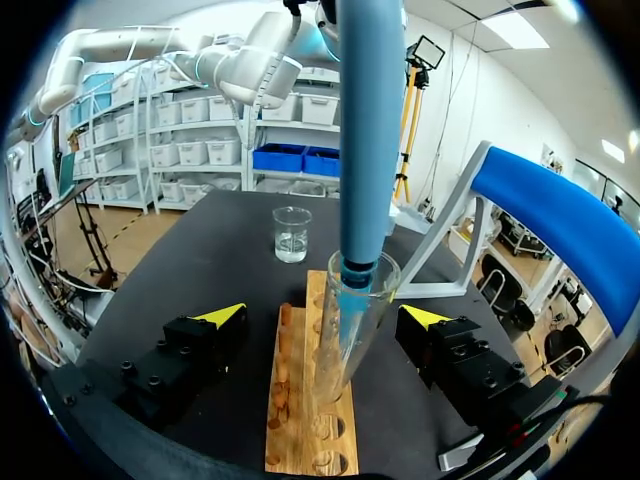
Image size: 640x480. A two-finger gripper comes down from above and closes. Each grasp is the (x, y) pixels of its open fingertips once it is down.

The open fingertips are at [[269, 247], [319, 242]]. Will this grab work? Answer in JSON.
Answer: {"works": false, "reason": "slips"}

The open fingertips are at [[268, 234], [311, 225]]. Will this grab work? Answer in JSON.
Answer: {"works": true}

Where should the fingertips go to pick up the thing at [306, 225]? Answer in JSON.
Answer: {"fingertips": [[266, 228], [315, 231]]}

